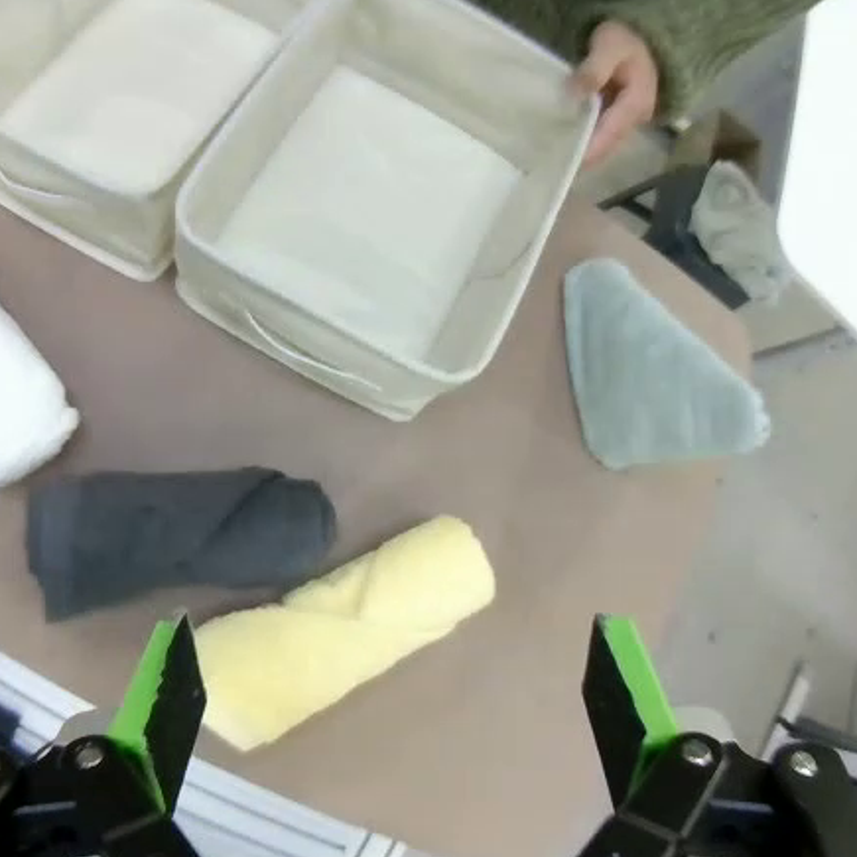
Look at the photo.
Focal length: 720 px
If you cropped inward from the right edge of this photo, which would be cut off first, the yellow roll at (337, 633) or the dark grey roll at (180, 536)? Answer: the yellow roll
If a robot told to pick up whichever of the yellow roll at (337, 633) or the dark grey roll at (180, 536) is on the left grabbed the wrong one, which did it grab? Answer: the yellow roll
